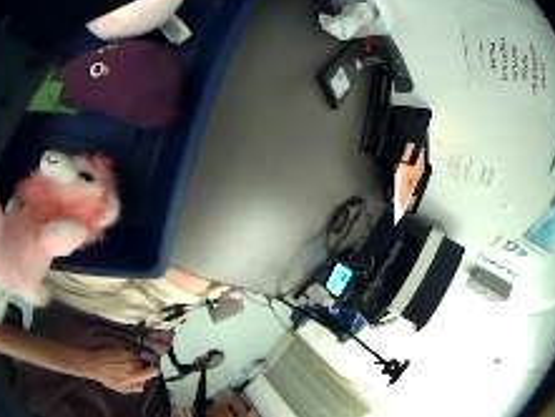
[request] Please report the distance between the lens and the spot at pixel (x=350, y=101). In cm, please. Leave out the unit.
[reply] 40.0
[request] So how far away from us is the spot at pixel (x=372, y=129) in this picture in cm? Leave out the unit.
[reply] 46.6
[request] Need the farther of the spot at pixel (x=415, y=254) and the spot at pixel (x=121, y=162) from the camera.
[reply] spot at pixel (x=415, y=254)
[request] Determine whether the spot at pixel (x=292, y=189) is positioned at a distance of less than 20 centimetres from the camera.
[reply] no
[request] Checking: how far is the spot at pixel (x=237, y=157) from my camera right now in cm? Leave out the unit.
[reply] 28.4
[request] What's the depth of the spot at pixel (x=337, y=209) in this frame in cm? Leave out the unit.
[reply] 52.4
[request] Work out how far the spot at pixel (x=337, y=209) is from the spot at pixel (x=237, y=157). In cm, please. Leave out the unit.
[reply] 34.3
